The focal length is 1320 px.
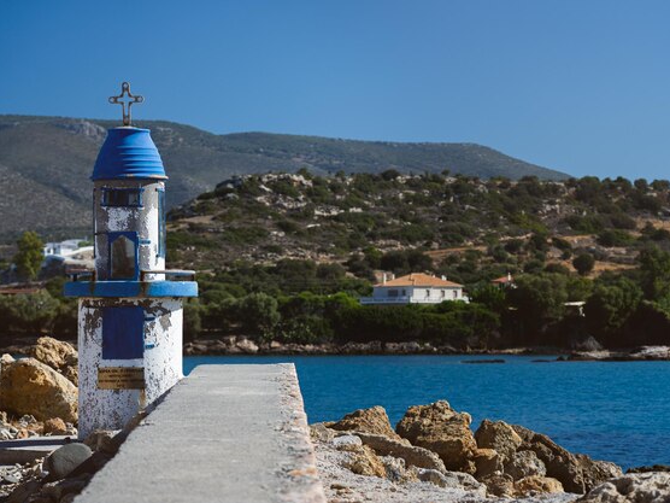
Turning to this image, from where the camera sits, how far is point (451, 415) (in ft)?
51.2

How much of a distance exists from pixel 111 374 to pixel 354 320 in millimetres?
66799

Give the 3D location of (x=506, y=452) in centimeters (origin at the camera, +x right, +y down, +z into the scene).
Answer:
(201, 236, 1547)

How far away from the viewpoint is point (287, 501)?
5.94 m

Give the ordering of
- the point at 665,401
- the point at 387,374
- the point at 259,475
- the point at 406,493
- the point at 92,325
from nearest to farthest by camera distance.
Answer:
the point at 259,475 → the point at 406,493 → the point at 92,325 → the point at 665,401 → the point at 387,374

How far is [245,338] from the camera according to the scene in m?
75.6

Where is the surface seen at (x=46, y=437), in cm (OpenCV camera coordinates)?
(-283, 182, 1292)

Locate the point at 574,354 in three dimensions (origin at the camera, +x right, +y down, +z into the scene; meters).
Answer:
(13.73, 5.88, 75.67)

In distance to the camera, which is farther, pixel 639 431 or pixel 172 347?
pixel 639 431

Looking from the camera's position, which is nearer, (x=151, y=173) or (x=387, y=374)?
(x=151, y=173)

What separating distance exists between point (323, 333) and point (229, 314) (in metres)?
6.30

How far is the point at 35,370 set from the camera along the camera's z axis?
1521cm

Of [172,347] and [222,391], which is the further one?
[172,347]

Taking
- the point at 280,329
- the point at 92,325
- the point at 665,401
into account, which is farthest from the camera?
the point at 280,329

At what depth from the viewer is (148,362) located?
40.3 feet

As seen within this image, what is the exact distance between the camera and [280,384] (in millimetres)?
11204

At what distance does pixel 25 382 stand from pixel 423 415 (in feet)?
15.4

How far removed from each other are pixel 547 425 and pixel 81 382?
22.8 meters

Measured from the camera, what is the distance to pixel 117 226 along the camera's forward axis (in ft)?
40.5

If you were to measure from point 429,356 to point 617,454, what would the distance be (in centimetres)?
5222

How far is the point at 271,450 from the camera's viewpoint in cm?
722

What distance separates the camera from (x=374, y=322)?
79123 mm

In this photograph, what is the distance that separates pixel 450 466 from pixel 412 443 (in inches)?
24.6
